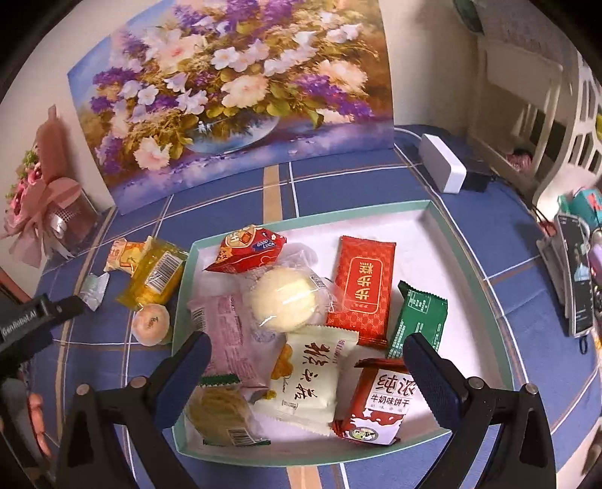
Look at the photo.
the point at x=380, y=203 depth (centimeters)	29
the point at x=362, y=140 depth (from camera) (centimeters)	35
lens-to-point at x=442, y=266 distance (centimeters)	22
